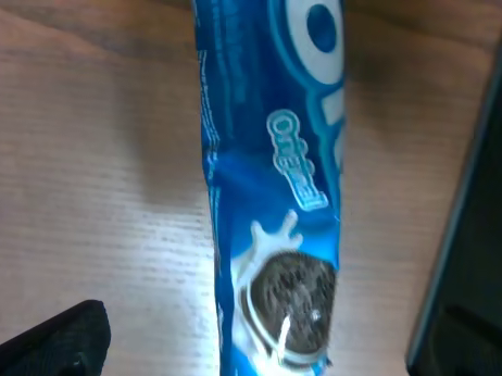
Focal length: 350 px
Tell me the end-effector-frame translation to the blue Oreo pack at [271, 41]. Report lengths in mm. No need to be exact. right 2 mm, then up 68 mm, then forward 28 mm
